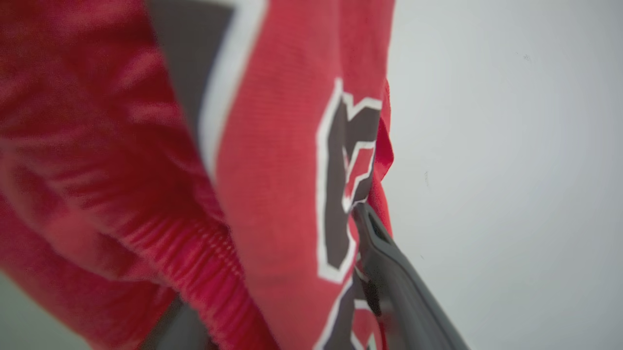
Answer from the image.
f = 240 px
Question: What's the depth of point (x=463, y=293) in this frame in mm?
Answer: 506 mm

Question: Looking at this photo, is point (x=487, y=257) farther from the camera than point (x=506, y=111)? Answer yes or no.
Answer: yes

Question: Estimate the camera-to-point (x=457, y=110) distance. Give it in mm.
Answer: 393 mm

